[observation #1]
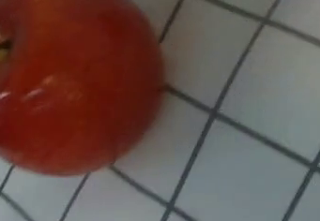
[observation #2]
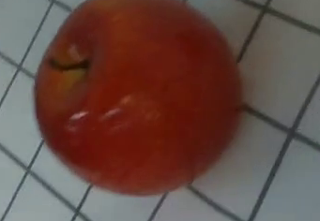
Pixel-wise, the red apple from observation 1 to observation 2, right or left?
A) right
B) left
A
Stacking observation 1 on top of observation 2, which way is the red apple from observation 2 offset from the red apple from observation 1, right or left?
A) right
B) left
A
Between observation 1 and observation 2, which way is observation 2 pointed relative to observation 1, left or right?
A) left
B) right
A
